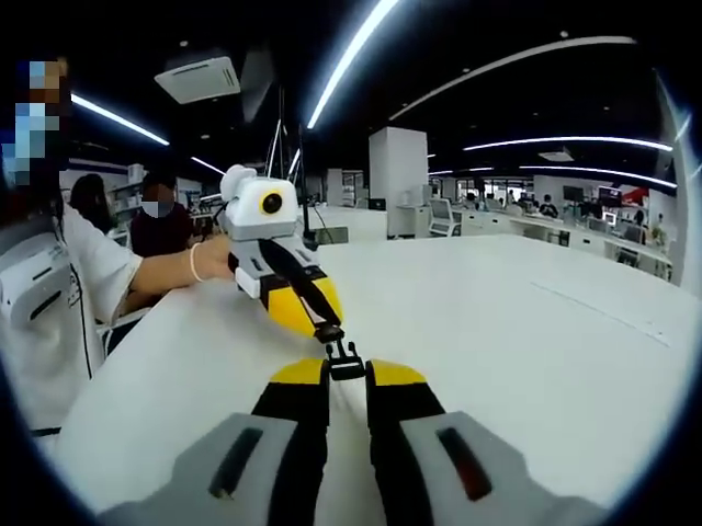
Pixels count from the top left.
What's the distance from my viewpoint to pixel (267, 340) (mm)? 195 millimetres
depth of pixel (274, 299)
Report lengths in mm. 178 millimetres
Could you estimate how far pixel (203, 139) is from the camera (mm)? 4022 millimetres
